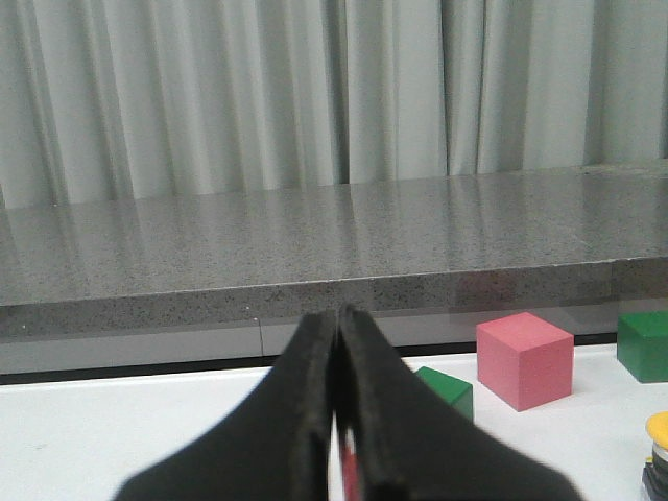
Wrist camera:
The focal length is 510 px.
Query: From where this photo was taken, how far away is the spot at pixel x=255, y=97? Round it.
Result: 1.13 m
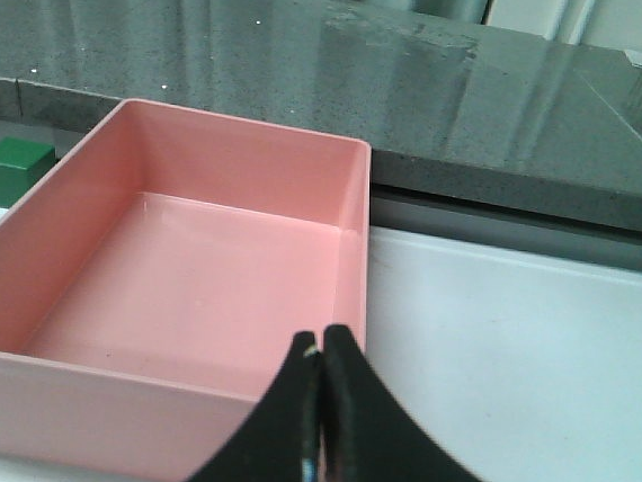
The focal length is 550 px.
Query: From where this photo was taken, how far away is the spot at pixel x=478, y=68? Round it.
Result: 0.83 m
